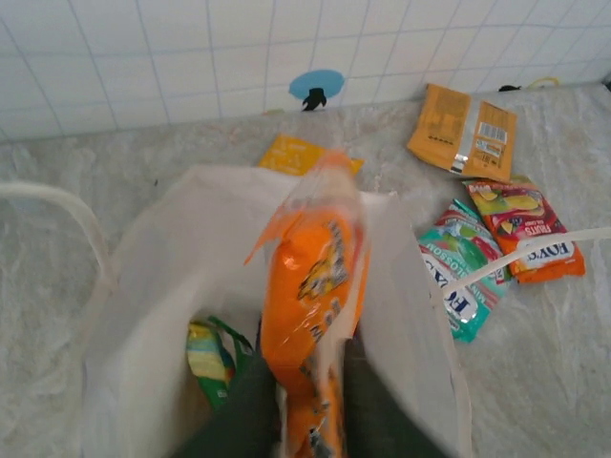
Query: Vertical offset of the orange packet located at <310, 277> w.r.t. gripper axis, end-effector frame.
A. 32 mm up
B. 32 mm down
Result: A. 32 mm up
